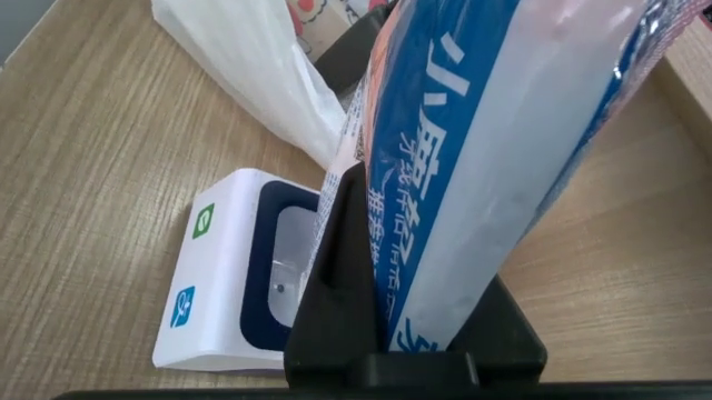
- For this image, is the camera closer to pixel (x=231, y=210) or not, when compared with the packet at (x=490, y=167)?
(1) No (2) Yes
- 1
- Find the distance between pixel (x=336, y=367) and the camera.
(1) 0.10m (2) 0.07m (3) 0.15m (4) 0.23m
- 2
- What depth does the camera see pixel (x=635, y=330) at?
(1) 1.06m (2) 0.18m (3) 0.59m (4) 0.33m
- 4
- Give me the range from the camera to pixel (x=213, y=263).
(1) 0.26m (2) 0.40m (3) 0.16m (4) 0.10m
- 3
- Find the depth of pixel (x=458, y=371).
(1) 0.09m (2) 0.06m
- 2
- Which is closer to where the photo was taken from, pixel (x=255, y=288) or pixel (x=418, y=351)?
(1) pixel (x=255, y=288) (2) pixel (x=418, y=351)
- 2
